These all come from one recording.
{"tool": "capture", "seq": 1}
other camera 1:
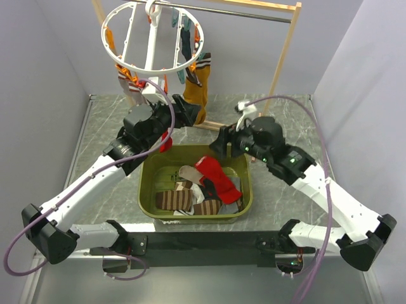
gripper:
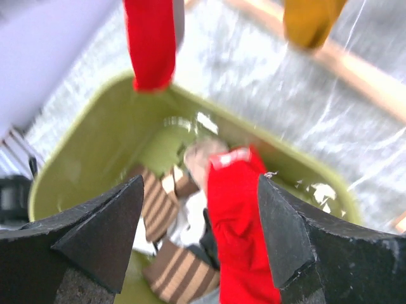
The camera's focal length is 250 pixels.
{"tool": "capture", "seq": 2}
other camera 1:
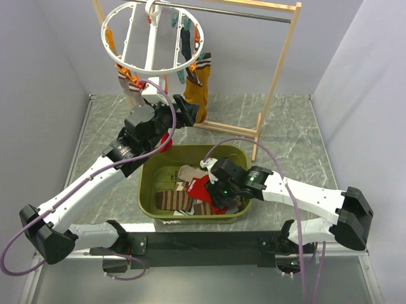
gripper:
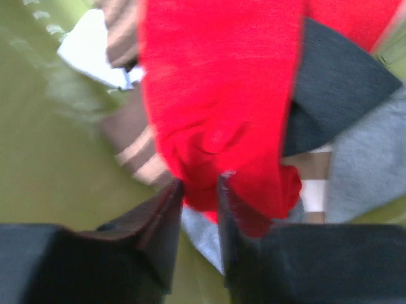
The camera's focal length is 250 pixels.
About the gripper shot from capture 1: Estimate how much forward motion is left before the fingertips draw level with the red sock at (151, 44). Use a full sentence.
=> Depth-wise, along the approach, the red sock at (151, 44) lies in front of the fingers by 7.7 inches.
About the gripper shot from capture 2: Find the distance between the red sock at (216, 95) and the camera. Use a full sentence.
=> As far as I can tell, the red sock at (216, 95) is 4.7 inches from the camera.
